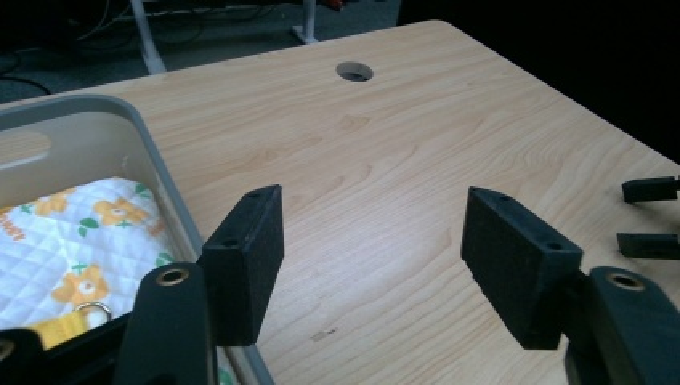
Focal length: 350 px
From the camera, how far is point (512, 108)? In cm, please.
About 45.0cm
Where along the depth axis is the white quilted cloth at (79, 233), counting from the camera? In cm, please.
About 21.8cm
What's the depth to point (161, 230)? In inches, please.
About 9.5in
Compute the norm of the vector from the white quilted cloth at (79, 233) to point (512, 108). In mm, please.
About 472mm
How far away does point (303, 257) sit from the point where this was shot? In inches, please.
About 10.7in
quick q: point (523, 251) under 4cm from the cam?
No
